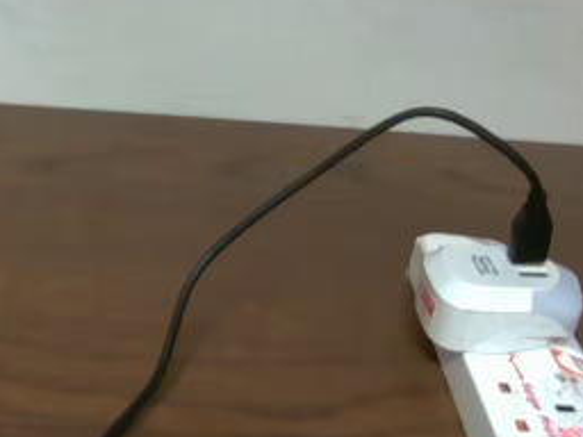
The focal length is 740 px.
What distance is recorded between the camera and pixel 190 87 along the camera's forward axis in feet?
1.984

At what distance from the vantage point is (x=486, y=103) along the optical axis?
2.070ft

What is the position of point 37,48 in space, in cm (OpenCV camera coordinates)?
(-20.6, -13.7, 57.8)

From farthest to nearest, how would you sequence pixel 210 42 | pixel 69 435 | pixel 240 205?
pixel 210 42 → pixel 240 205 → pixel 69 435

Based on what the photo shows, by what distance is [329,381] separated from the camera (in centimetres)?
36.1

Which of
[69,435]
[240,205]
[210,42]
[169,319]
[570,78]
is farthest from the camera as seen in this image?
[570,78]

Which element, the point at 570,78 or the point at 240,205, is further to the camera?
the point at 570,78

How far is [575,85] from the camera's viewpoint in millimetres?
629

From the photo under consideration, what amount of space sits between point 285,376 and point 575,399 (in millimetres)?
126

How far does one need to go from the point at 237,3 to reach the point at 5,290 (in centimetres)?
30.0

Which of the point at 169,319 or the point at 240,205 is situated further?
the point at 240,205

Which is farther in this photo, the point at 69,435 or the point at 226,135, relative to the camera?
the point at 226,135

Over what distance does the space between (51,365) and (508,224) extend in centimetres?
31.9

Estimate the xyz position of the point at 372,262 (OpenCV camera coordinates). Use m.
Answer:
(0.047, 0.027, 0.457)

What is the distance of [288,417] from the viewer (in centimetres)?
33.6

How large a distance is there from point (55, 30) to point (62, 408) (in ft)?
1.168

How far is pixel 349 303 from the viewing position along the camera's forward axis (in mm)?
417

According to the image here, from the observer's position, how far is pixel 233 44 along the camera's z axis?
59.0 cm

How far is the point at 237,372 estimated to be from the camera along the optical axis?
357 millimetres

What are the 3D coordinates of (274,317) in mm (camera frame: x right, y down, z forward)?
(-11, 53, 398)

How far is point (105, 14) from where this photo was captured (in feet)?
1.869

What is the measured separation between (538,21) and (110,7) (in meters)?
0.331

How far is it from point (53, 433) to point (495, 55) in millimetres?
458
